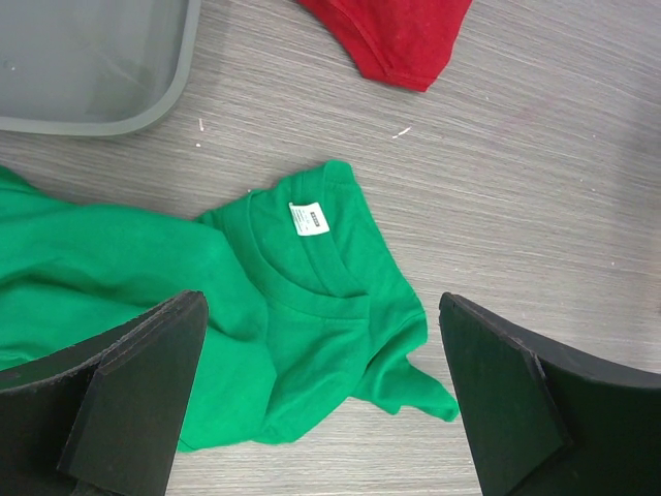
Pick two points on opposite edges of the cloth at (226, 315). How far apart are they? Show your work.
Actual size ≈ 17.8 cm
Opposite edges: (224, 207), (229, 444)
Size in pixels = √((229 − 224)² + (444 − 207)²) = 237 px
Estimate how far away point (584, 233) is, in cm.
46.7
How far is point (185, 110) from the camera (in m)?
0.334
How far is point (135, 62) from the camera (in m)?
0.320
